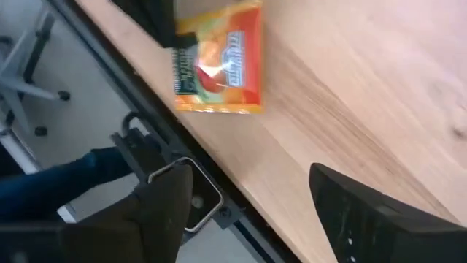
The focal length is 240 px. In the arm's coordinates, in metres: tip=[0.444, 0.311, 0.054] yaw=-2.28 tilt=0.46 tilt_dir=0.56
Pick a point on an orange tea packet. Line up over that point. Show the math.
Orange tea packet: pixel (216, 65)
Where the gripper would land: (284, 140)
Offset right in the image ~ -0.048 m
Offset up in the image ~ 0.050 m
Image right, in the arm's axes = (cos(yaw), sin(yaw)) = (cos(-2.28), sin(-2.28)) = (-0.651, -0.759)
Image up, in the arm's axes = (-sin(yaw), cos(yaw)) = (0.759, -0.651)
Move = offset right * image right + offset up * image up = -0.048 * (-0.651, -0.759) + 0.050 * (0.759, -0.651) = (0.069, 0.004) m
New position = tip + move = (0.444, 0.311) + (0.069, 0.004) = (0.513, 0.315) m
Length of the move = sqrt(0.069**2 + 0.004**2) = 0.069 m
Lined up before the move (within 0.02 m)? 0.069 >= 0.02, so no
